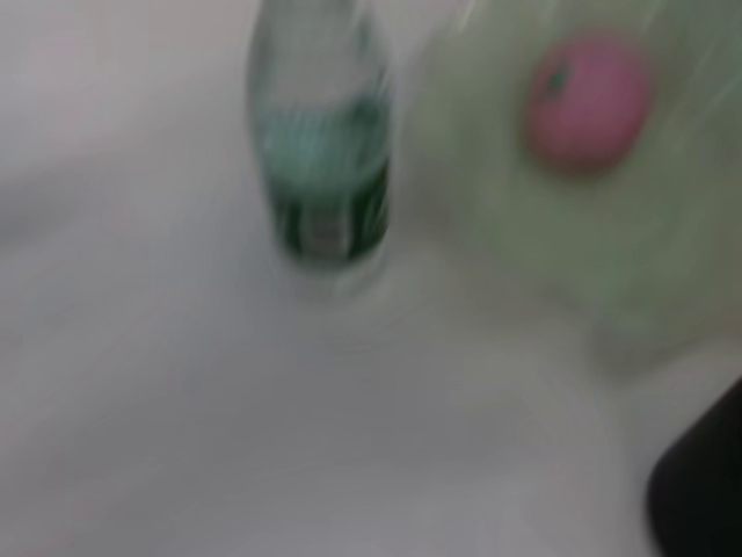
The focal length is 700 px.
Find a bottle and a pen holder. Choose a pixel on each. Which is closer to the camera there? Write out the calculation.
Bottle: pixel (324, 173), depth ~ 28.5 cm
Pen holder: pixel (703, 486), depth ~ 25.6 cm
Comparison: 25.6 < 28.5
Closer: pen holder
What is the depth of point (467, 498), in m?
0.314
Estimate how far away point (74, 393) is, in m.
0.342
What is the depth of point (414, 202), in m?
0.396
